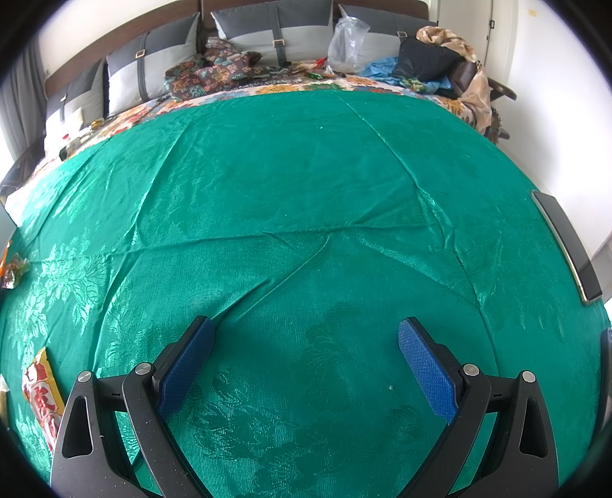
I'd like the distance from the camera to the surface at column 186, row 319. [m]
0.117 m
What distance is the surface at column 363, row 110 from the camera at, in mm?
300 mm
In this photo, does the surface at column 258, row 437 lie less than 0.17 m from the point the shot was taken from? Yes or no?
yes
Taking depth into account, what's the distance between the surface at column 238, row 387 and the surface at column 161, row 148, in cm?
30.0 cm
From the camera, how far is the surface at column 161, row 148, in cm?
25.0 cm
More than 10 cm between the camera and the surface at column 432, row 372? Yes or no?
no
